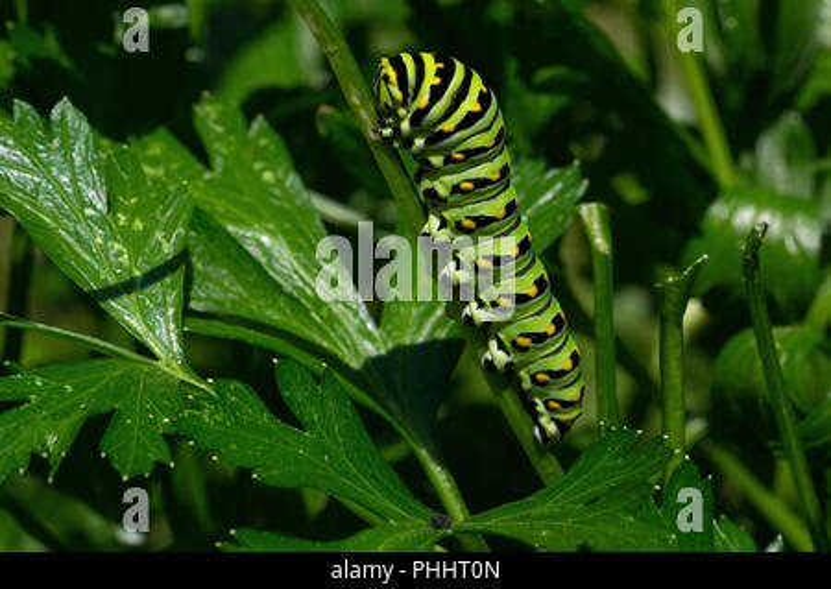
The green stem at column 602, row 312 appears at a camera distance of 15.6cm.
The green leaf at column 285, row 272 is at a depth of 16.8cm.
